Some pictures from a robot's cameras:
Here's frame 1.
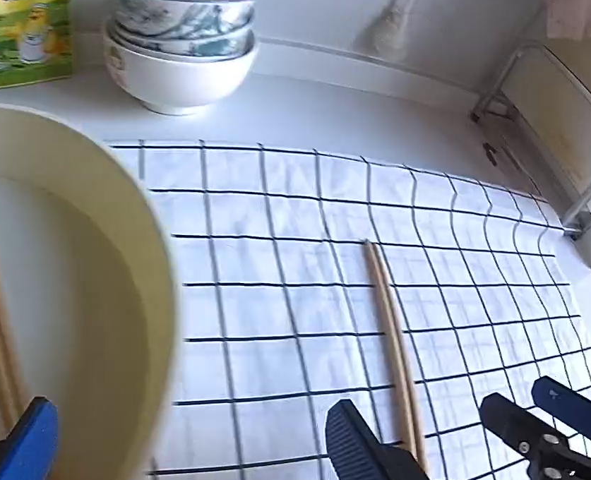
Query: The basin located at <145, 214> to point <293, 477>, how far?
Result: 16.2 cm
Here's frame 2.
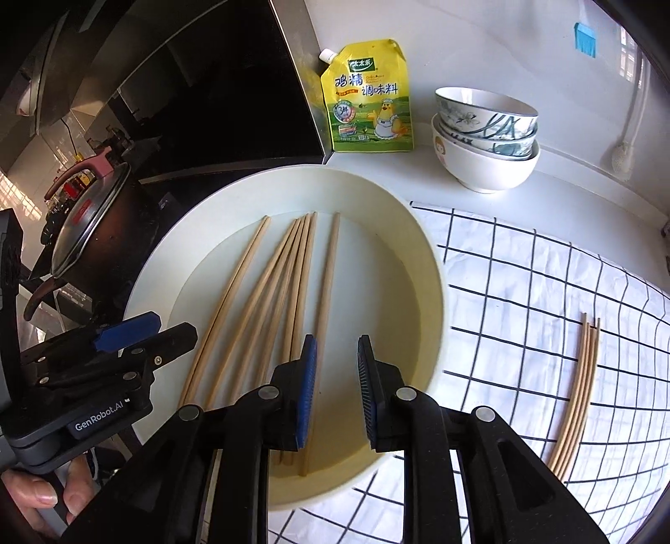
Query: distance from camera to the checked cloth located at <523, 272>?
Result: About 20.2 cm from the camera.
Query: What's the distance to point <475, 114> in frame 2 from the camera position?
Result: It's roughly 16.8 cm from the lens.
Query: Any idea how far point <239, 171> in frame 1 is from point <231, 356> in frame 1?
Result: Just about 14.7 cm.
